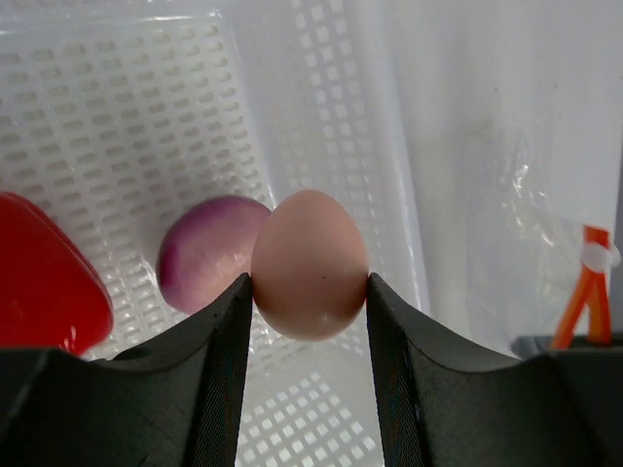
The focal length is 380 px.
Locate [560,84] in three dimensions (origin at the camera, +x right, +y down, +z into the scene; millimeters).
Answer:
(288, -179, 442)

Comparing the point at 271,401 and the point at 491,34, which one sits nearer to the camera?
the point at 271,401

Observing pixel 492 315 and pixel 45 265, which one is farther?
pixel 492 315

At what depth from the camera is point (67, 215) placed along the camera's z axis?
220 millimetres

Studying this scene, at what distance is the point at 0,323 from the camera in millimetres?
157

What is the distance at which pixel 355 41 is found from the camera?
0.637ft

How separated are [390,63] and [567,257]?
0.394 m

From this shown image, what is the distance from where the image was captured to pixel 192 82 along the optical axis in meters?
0.240

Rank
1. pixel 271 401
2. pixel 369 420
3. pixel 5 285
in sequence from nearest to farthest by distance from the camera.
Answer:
1. pixel 5 285
2. pixel 369 420
3. pixel 271 401

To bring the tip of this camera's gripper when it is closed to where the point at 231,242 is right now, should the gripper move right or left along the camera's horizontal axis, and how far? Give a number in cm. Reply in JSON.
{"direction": "left", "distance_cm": 4.4}

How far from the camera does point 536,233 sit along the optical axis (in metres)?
0.473

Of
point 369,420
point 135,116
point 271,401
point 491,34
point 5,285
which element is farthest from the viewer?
point 491,34

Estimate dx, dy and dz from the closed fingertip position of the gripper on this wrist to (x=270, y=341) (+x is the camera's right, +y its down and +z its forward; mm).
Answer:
(-34, 66, 155)

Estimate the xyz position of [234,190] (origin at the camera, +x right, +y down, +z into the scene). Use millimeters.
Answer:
(-56, -32, 266)

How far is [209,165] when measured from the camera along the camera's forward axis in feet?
0.835

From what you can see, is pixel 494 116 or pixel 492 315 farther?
pixel 492 315

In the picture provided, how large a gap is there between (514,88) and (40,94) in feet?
1.377

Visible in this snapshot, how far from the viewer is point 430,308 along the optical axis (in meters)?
0.397

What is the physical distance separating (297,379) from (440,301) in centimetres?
17.9

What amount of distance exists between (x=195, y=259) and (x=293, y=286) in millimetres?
86

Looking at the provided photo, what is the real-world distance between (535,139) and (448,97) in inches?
6.12

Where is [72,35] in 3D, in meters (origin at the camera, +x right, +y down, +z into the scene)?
(-0.131, -0.109, 0.204)

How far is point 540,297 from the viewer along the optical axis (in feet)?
1.661

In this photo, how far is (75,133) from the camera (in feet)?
0.701

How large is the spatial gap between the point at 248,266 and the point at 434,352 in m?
0.149

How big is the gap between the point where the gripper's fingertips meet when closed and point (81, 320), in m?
0.116

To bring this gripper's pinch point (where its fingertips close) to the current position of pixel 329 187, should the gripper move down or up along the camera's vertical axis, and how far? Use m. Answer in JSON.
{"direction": "up", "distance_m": 0.049}
